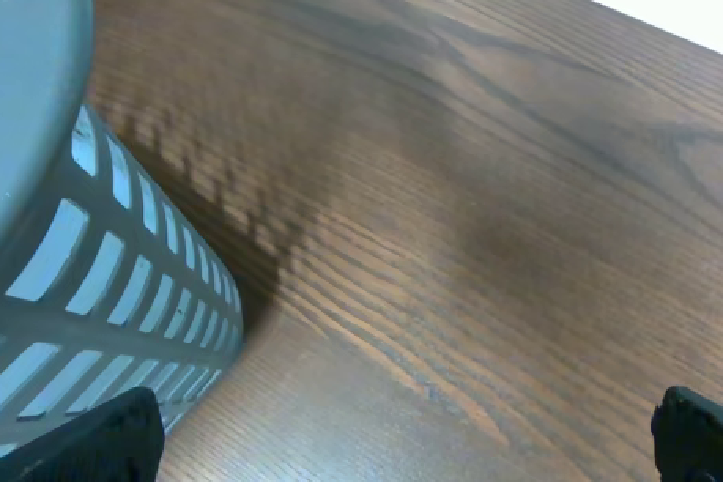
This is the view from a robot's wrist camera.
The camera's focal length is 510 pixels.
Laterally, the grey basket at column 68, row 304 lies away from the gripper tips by 9.7 centimetres left.
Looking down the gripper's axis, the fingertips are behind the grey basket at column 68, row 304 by 5.4 centimetres.
